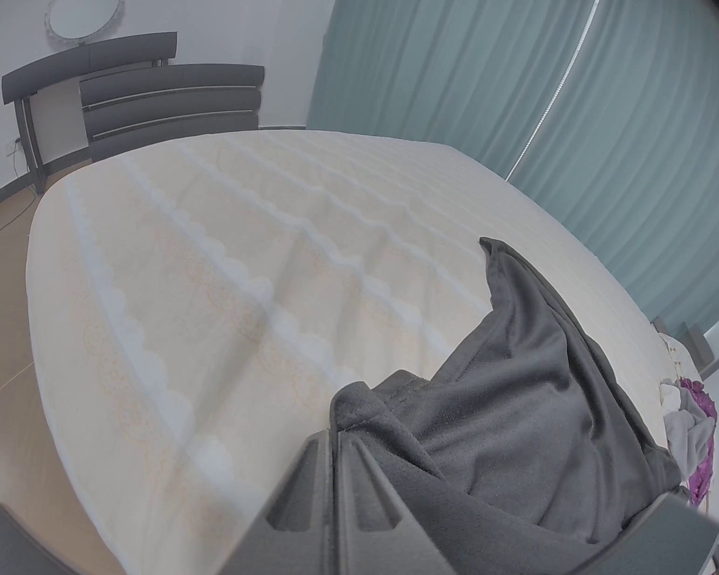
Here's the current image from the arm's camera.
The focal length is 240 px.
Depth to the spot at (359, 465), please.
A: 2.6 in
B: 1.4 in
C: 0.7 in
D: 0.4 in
A

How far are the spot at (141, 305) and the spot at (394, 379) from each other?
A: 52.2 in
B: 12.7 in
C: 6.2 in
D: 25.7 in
C

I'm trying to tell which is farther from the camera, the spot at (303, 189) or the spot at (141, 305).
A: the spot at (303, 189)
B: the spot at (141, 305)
A

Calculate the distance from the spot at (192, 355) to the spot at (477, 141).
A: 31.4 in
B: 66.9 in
B

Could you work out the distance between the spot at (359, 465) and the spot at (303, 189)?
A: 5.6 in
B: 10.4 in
B

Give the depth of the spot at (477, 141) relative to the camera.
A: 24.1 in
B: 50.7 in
B

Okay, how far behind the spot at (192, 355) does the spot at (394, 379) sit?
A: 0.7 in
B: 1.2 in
B

